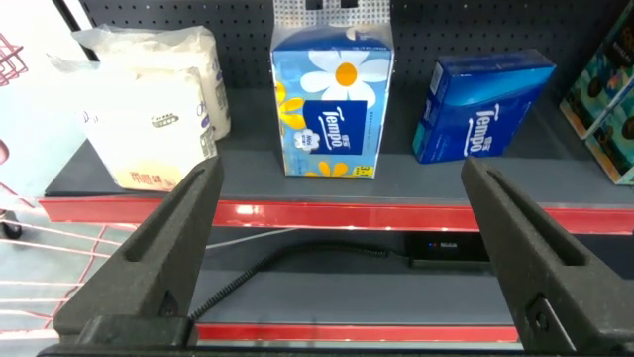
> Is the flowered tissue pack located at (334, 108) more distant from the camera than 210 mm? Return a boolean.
True
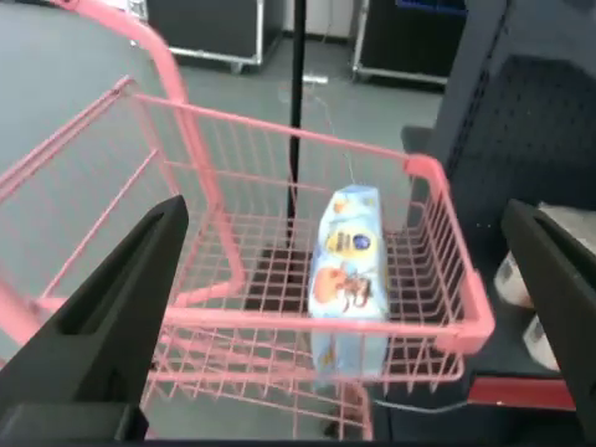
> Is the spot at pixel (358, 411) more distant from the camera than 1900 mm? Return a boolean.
False
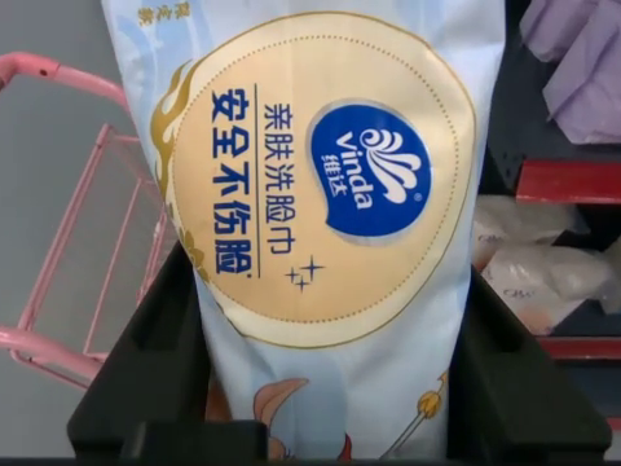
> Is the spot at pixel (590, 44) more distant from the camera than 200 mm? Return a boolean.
True
